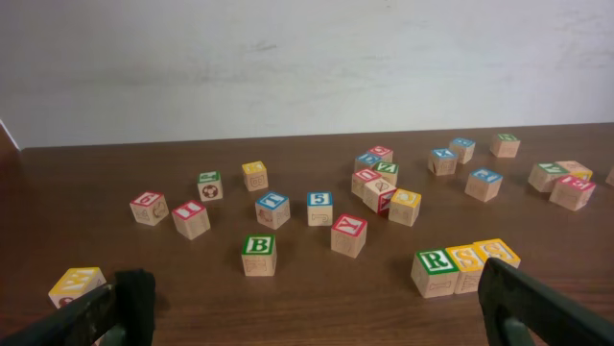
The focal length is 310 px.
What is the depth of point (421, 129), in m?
0.631
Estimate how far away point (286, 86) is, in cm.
58.2
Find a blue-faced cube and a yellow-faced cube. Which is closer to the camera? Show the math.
Blue-faced cube: pixel (271, 205), depth ≈ 37.3 cm
Yellow-faced cube: pixel (82, 279), depth ≈ 28.2 cm
Compare the depths: 28.2 < 37.3
Answer: yellow-faced cube
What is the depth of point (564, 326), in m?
0.062
